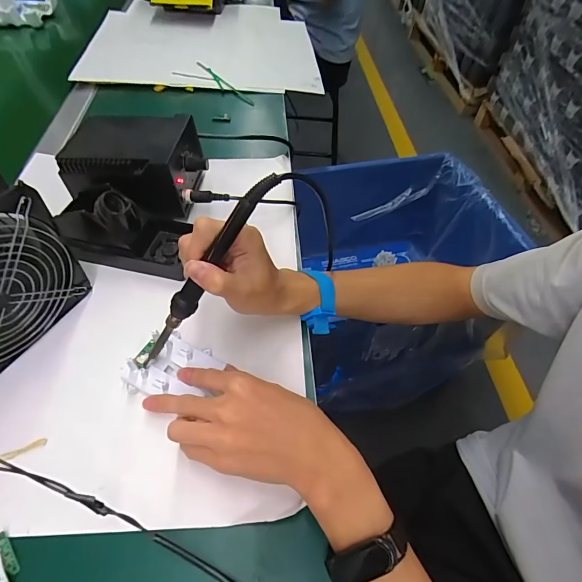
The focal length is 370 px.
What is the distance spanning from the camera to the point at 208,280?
287 mm

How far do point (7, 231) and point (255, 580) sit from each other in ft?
1.078

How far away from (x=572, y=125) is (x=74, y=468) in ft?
5.109

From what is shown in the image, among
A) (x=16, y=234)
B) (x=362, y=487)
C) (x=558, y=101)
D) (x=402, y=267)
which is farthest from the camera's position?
(x=558, y=101)

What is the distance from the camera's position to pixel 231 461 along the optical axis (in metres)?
0.269

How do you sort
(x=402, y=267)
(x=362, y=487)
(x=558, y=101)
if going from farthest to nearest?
(x=558, y=101) > (x=402, y=267) > (x=362, y=487)

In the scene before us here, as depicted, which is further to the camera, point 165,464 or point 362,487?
point 165,464

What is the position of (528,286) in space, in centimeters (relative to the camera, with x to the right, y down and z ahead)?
(23.4, -0.4, 36.2)

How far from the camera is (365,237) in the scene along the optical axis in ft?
3.332

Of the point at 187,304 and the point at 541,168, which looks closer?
the point at 187,304

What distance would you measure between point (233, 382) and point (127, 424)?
13.4cm

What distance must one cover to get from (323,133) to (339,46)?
600 millimetres

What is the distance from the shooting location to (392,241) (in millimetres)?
1048

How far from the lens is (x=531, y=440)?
0.371 meters

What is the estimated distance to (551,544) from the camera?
342 mm

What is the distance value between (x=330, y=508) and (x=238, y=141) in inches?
19.27

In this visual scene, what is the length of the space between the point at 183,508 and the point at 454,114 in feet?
6.409

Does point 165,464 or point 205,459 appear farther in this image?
point 165,464

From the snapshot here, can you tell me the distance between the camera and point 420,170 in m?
0.872

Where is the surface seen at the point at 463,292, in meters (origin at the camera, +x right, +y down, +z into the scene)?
(0.202, 0.002, 0.429)

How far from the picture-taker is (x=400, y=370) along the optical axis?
834 millimetres

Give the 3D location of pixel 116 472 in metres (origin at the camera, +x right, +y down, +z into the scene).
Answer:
(-0.152, 0.158, 0.318)

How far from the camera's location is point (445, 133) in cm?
172.7
